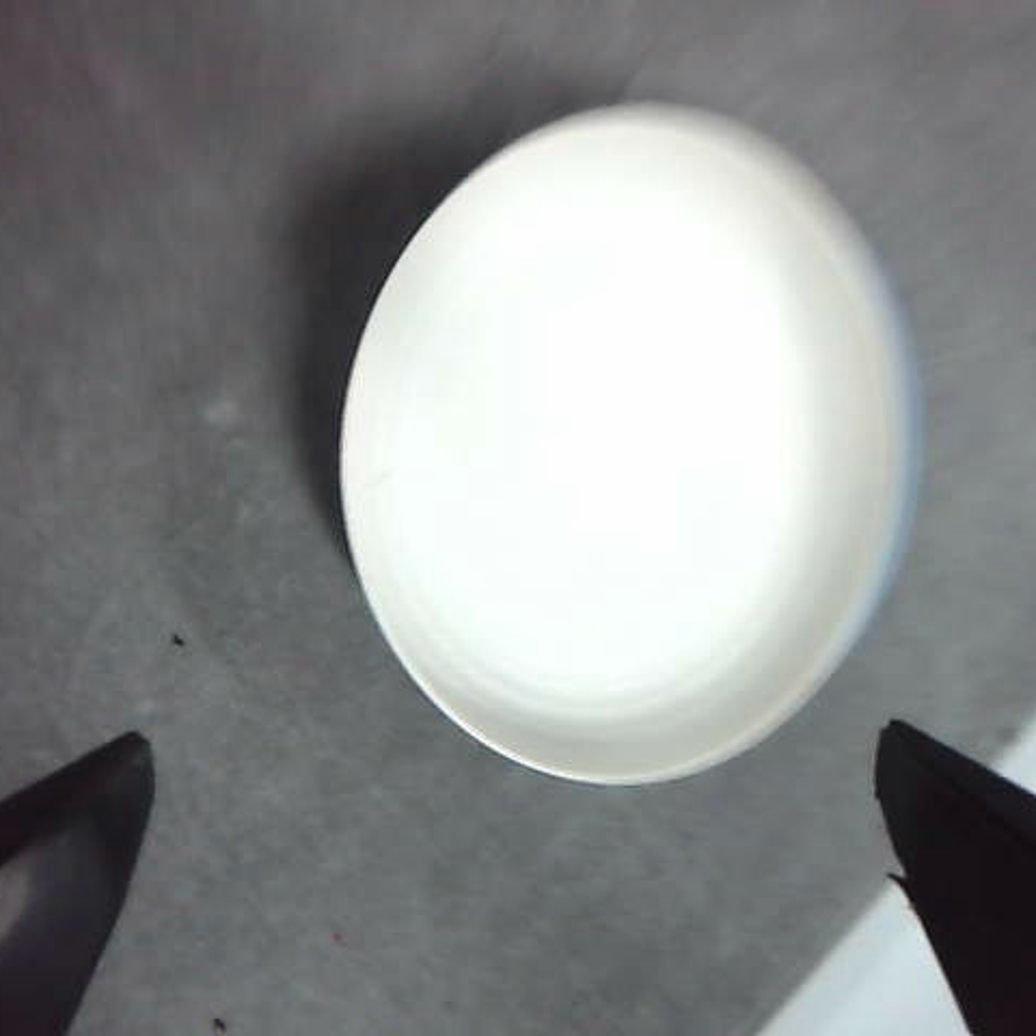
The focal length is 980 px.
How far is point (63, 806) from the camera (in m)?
0.102
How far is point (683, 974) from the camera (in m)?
0.367
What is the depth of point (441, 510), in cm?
31.6
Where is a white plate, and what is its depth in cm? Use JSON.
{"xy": [629, 454], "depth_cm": 33.9}
